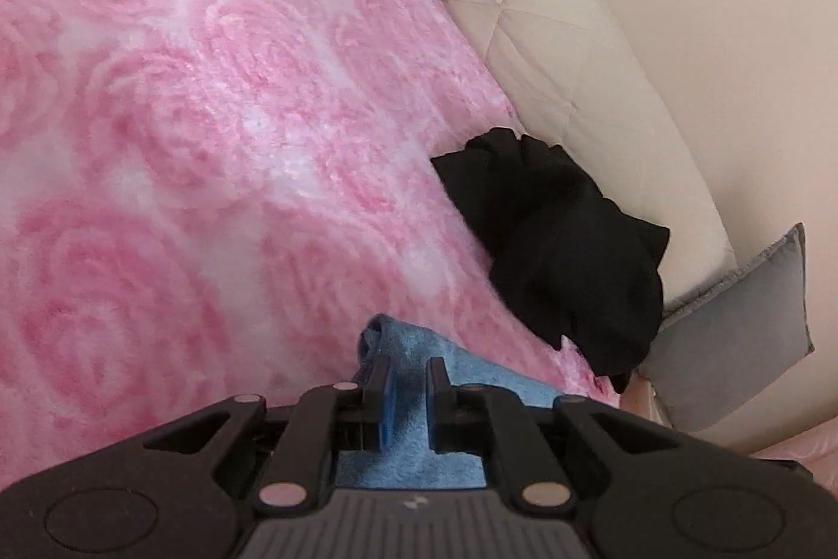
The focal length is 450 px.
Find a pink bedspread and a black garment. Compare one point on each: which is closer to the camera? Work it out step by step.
Pink bedspread: pixel (194, 110), depth ~ 21.3 cm
Black garment: pixel (576, 265), depth ~ 40.5 cm
Compare the depths: 21.3 < 40.5
Answer: pink bedspread
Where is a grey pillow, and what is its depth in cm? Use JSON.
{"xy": [726, 344], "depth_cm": 66.7}
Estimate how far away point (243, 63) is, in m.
0.26
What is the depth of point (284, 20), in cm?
31.4
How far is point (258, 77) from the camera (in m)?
0.27
